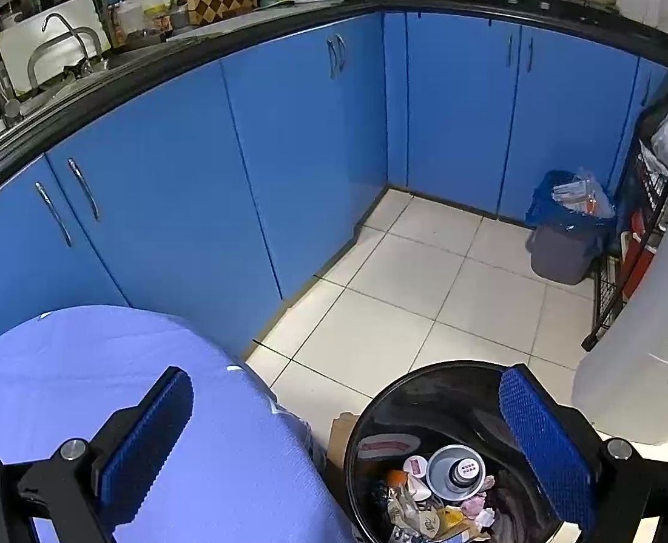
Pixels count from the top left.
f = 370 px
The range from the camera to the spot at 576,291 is 103.8 centimetres.
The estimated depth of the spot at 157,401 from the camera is 8.6 centimetres.
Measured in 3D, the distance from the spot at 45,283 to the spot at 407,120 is 120.7 centimetres.
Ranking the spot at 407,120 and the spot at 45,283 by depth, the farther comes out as the spot at 407,120.
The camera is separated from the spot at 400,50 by 107.7 centimetres.
